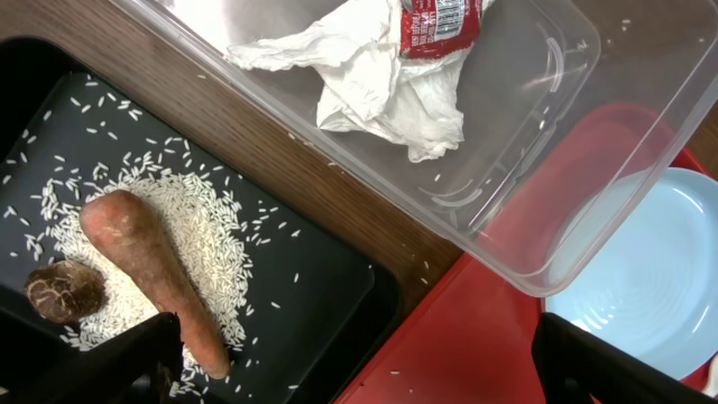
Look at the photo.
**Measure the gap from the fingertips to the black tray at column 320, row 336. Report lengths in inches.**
I estimate 7.8 inches.

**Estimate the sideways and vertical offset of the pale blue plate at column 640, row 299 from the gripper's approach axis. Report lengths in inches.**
Move the gripper 9.5 inches to the right and 5.5 inches down.

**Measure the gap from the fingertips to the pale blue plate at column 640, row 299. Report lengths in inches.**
I estimate 12.9 inches.

